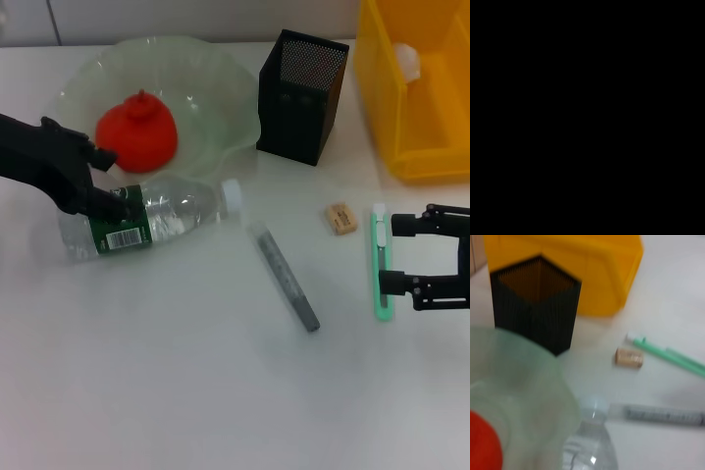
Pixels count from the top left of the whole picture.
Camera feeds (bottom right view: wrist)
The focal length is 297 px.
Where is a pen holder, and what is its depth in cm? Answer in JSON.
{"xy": [536, 303], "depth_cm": 29.0}
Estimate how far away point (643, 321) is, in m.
0.446
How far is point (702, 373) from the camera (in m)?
0.378
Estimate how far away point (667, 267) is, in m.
0.557
